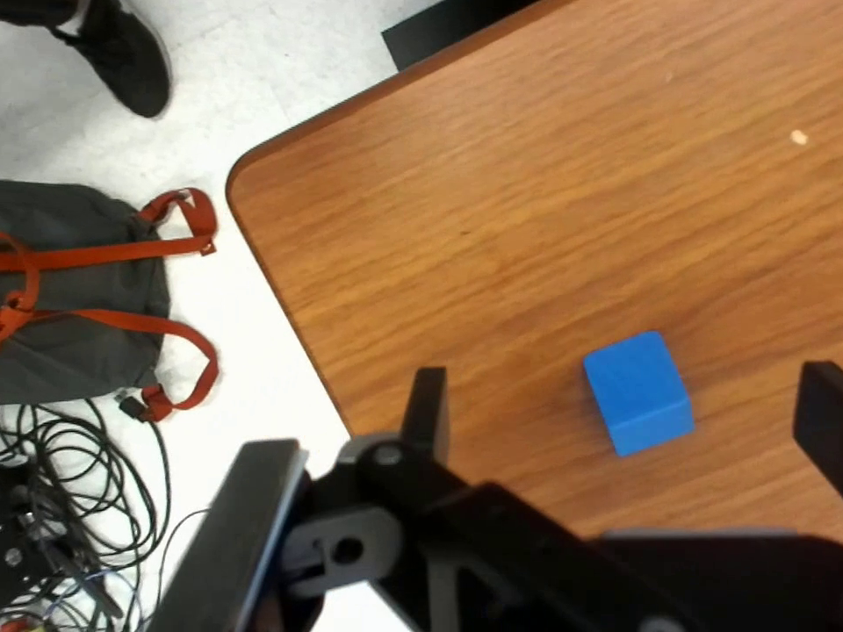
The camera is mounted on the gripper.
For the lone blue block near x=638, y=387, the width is 0.029m.
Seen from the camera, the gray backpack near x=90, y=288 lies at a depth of 0.902m.
